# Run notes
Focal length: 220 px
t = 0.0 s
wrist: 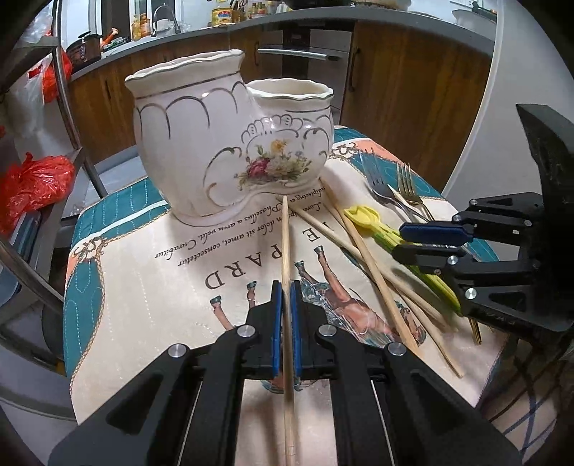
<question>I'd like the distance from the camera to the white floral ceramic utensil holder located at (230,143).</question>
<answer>12.9 cm</answer>
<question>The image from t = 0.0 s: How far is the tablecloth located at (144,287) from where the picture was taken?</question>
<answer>13.9 cm</answer>
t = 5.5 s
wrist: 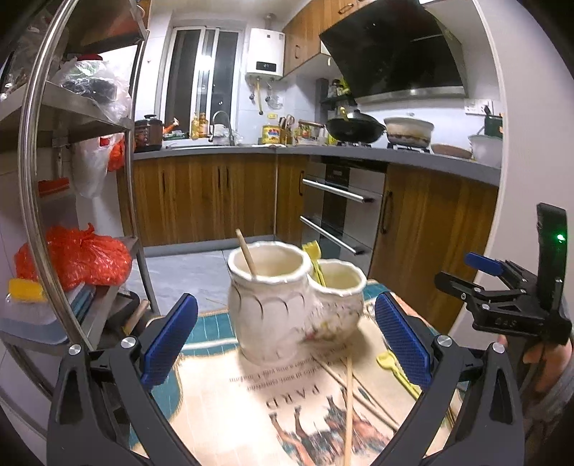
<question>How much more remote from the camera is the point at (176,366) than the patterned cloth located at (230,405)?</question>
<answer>3.6 cm</answer>
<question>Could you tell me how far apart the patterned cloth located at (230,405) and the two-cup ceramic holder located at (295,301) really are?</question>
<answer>13.6 cm</answer>
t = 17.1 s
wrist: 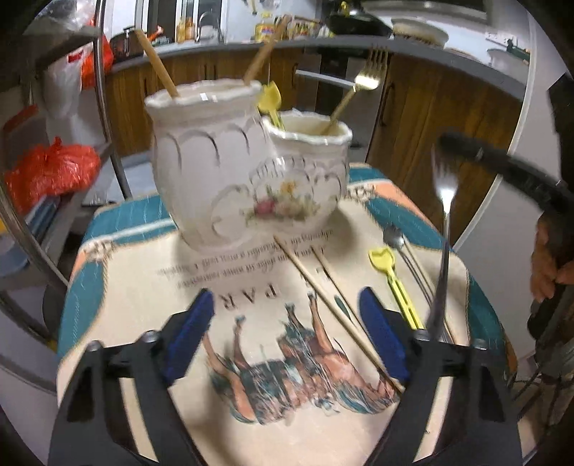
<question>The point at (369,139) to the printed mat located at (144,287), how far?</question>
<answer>71.9 cm</answer>
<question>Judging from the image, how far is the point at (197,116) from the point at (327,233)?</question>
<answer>16.1 cm</answer>
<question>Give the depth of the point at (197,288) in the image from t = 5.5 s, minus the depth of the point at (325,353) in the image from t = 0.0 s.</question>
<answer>113.0 cm</answer>
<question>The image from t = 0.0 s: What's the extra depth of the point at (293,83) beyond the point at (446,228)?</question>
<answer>5.4 cm</answer>
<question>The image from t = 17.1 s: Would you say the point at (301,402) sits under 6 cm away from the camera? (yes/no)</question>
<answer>no</answer>
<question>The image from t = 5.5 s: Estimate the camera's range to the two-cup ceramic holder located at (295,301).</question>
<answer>20.3 cm</answer>
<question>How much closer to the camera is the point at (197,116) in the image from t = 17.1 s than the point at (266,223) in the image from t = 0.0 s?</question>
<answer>8.0 cm</answer>
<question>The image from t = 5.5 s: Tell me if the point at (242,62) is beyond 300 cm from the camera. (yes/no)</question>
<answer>no</answer>
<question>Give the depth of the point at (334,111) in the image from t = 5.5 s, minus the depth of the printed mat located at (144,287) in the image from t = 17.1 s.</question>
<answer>153.2 cm</answer>
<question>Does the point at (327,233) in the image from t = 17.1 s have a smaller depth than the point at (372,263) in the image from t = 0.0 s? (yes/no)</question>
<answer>no</answer>
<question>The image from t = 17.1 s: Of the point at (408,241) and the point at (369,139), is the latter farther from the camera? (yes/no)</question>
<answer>yes</answer>
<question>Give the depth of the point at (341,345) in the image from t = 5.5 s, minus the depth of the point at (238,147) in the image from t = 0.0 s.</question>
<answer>13.5 cm</answer>
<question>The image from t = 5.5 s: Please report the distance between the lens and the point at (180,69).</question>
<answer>154.7 cm</answer>
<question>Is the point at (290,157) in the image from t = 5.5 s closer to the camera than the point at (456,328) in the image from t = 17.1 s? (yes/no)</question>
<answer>no</answer>
